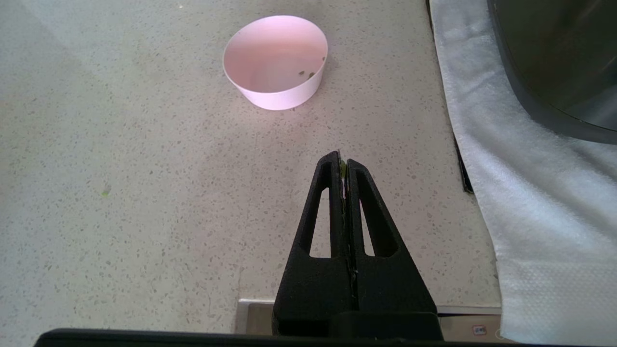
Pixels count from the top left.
In terms of distance to the camera, which is greater: the surface at (x=415, y=121) or the surface at (x=543, y=318)?
the surface at (x=415, y=121)

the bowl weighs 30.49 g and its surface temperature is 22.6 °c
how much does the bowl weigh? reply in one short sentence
the bowl weighs 30.49 g.

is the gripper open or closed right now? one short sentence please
the gripper is closed, or very nearly so.

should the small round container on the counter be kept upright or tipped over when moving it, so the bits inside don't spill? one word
upright

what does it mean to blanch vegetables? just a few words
boil briefly, then chill in ice water

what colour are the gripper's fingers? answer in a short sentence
the gripper's fingers are black.

